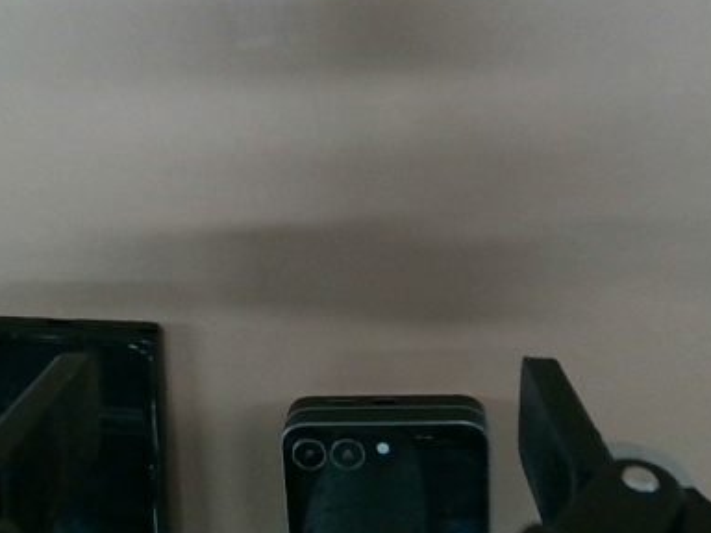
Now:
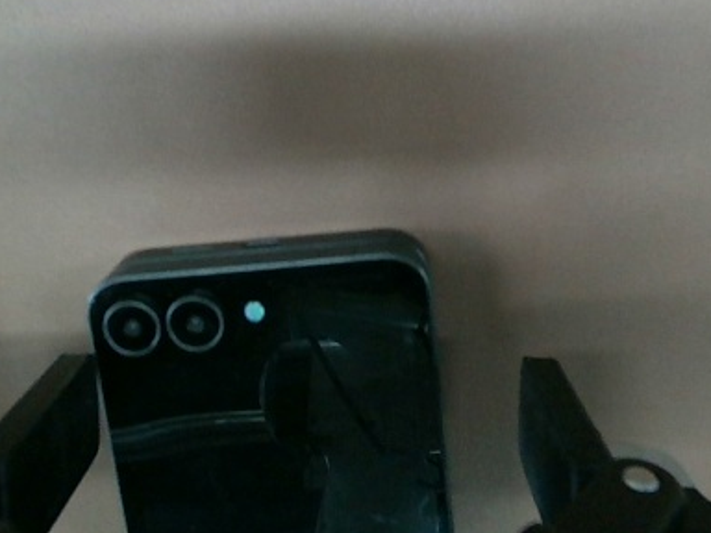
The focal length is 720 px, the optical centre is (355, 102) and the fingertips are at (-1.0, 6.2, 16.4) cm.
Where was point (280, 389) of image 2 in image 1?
[396, 498]
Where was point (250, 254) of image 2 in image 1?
[380, 410]
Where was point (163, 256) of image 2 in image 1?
[322, 402]
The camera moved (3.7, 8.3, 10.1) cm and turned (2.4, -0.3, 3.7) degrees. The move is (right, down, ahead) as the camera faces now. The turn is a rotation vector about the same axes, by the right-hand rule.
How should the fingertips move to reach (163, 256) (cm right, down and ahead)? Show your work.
Match in image 1: (322, 402)
Lens distortion: small
With the camera's turn undone = (322, 402) rotated by (-2.4, 0.3, -3.7) degrees = (346, 439)
Parallax in x = 346 - 163 = 183 px
Pixels from centre = 346 - 355 = -9 px
Depth = (focal length * move right - pixels from centre * move ahead) / parallax = (720 * 3.7 - (-9) * 10.1) / 183 = (2664 - (-90.9)) / 183 = 2754.9 / 183 = 15.1 cm
Right of the camera = (x - centre x) * depth / focal length = (163 - 355) * 15.1 / 720 = -4.0 cm
Down from the camera = (y - centre y) * depth / focal length = (256 - 102) * 15.1 / 720 = 3.2 cm
From the fingertips = (right, down, depth) - fingertips = (-4.0, 3.2, 15.1) - (-1.0, 6.2, 16.4) = (-3.0, -3.0, -1.3) cm
Would the fingertips close on that exact spot? no
